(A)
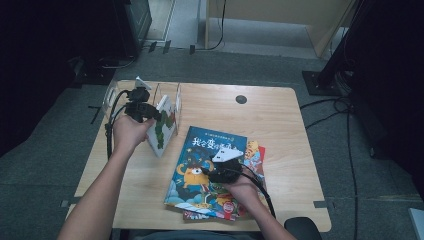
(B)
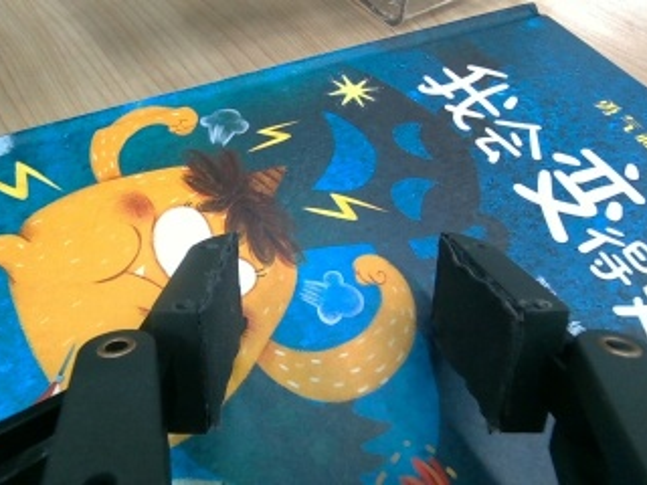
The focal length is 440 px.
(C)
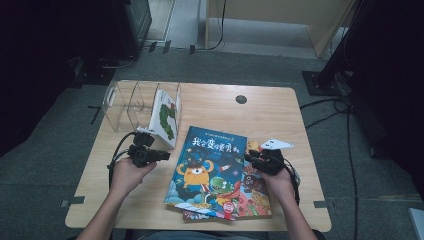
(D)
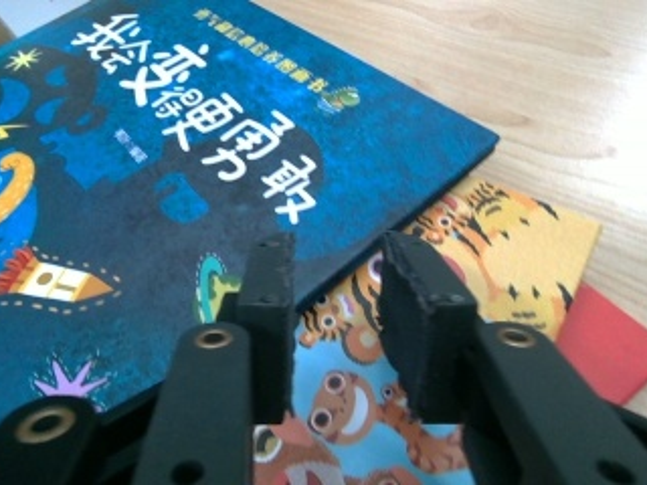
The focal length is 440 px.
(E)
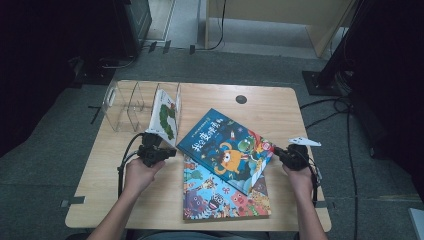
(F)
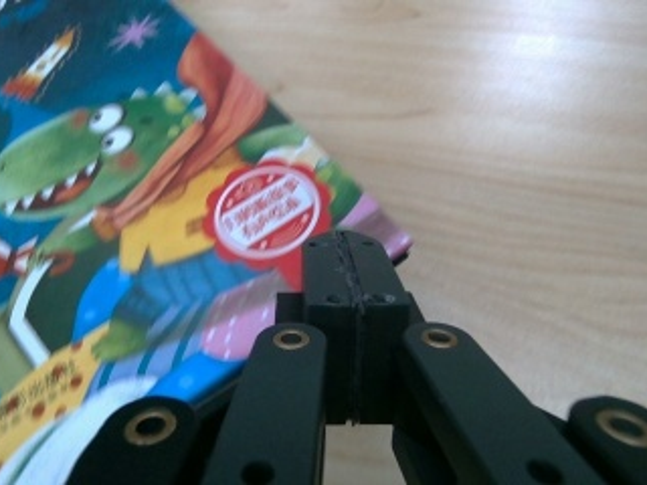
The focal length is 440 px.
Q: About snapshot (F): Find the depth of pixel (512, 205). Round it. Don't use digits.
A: sixteen centimetres
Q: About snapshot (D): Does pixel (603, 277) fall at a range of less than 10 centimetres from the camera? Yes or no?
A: no
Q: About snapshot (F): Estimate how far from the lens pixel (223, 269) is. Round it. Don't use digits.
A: ten centimetres
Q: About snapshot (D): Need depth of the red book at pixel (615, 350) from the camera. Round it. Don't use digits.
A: twelve centimetres
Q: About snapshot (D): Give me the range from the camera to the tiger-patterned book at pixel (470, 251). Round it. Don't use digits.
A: thirteen centimetres
